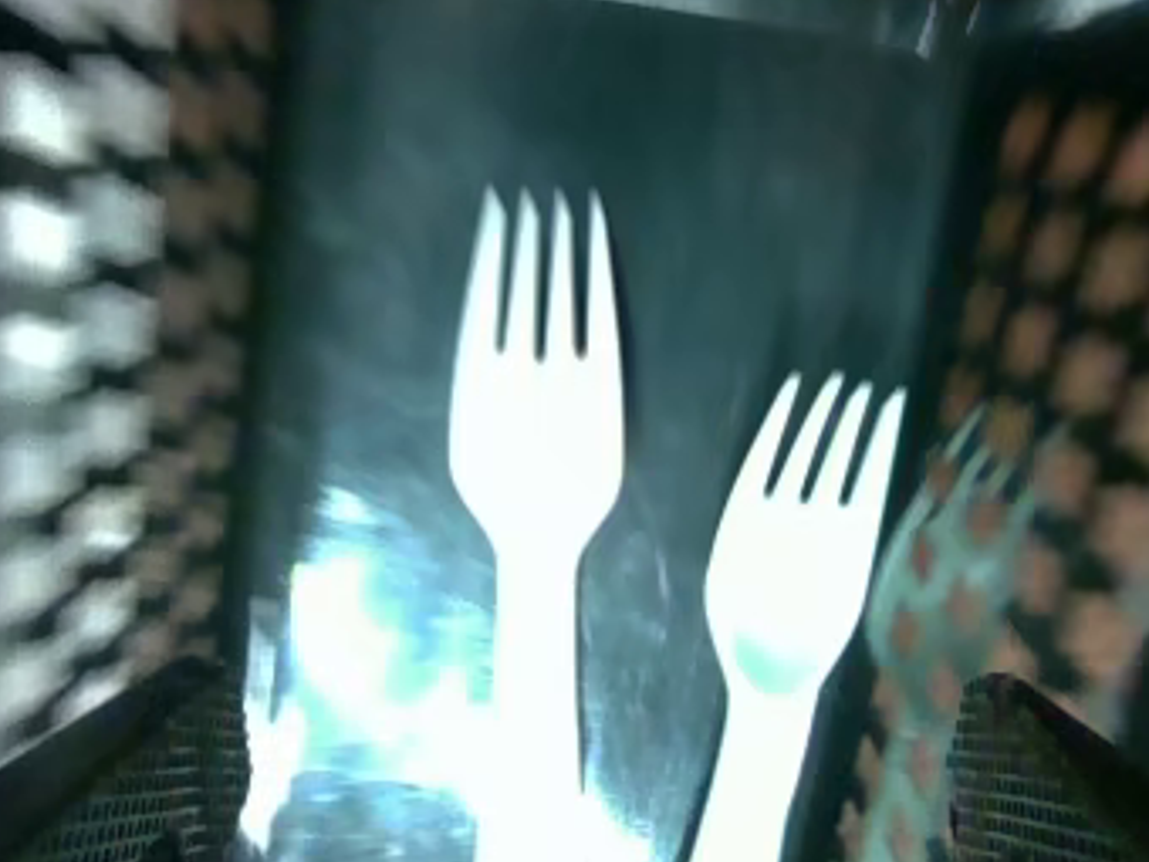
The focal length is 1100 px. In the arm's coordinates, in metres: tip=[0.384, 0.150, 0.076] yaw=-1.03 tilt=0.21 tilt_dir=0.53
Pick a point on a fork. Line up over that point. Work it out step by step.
Fork: pixel (539, 393)
Going straight down, the gripper lands at: (592, 468)
Gap right in the picture: about -0.009 m
Gap up in the picture: about 0.011 m
Picture right, in the arm's axes = (cos(yaw), sin(yaw)) = (cos(-1.03), sin(-1.03)) = (0.515, -0.857)
Picture up, in the arm's axes = (-sin(yaw), cos(yaw)) = (0.857, 0.515)
Move = gap right * picture right + gap up * picture up = -0.009 * (0.515, -0.857) + 0.011 * (0.857, 0.515) = (0.005, 0.013) m
New position = tip + move = (0.384, 0.150) + (0.005, 0.013) = (0.389, 0.163) m
Distance to move = sqrt(0.005^2 + 0.013^2) = 0.014 m
Lined up before the move (within 0.02 m)? 0.014 < 0.02, so yes
